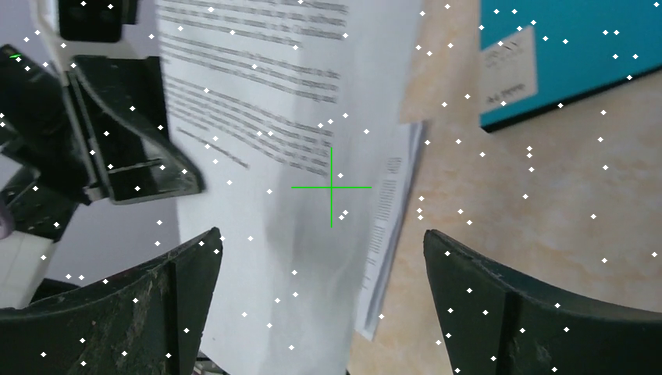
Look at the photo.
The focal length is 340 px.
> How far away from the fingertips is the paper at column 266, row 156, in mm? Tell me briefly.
That's about 44 mm.
